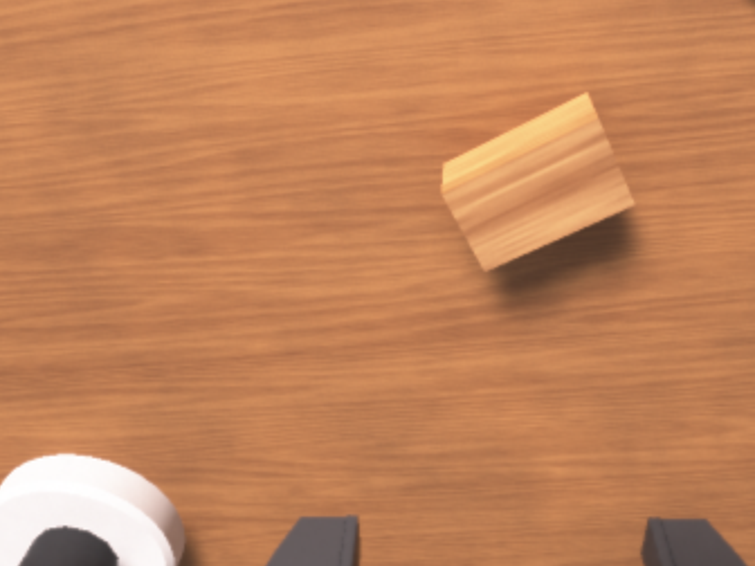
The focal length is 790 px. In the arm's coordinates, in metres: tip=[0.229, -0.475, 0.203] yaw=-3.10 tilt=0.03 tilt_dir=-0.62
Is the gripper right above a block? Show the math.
Block: pixel (535, 185)
Going straight down, the gripper lands at: (485, 192)
Error right in the picture ≈ 0.016 m
Error up in the picture ≈ 0.003 m
Picture right, in the arm's axes = (cos(yaw), sin(yaw)) = (cos(-3.10), sin(-3.10)) = (-0.999, -0.042)
Picture up, in the arm's axes = (-sin(yaw), cos(yaw)) = (0.042, -0.999)
Move = error right × picture right + error up × picture up = 0.016 × (-0.999, -0.042) + 0.003 × (0.042, -0.999) = (-0.016, -0.004) m
New position = tip + move = (0.229, -0.475) + (-0.016, -0.004) = (0.213, -0.479) m
Distance to move = √((-0.016)² + (-0.004)²) = 0.016 m
Lined up (within 0.02 m)? 0.016 < 0.02, so yes
